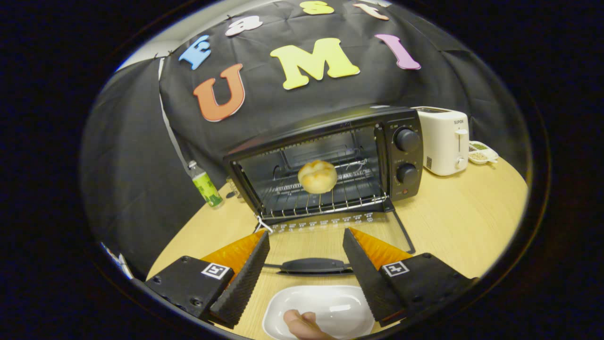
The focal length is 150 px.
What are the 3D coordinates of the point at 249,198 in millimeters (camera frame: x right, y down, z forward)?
(-102, 46, 269)

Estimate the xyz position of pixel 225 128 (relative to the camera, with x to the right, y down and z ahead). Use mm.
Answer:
(-368, -250, 612)

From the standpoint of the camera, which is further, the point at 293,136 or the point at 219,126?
the point at 219,126

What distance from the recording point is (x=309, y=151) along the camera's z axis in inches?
17.17

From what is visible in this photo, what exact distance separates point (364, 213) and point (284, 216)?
0.149 meters

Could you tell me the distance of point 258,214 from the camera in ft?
0.921

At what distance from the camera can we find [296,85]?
52.6 centimetres

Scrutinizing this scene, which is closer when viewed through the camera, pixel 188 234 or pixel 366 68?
pixel 188 234

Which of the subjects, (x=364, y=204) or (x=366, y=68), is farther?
(x=366, y=68)

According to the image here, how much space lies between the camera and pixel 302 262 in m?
0.173

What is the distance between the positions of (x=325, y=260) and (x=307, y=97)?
0.605m

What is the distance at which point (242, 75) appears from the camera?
52.3 cm

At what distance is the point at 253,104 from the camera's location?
1.859 feet

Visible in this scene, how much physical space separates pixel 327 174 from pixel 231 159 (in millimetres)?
160

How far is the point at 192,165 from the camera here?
40.7cm

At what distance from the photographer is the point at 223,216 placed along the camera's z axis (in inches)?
15.98

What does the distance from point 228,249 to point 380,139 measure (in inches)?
8.91

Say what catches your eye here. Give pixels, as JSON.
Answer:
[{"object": "wire rack", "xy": [325, 201]}, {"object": "wooden bench", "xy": [462, 222]}]
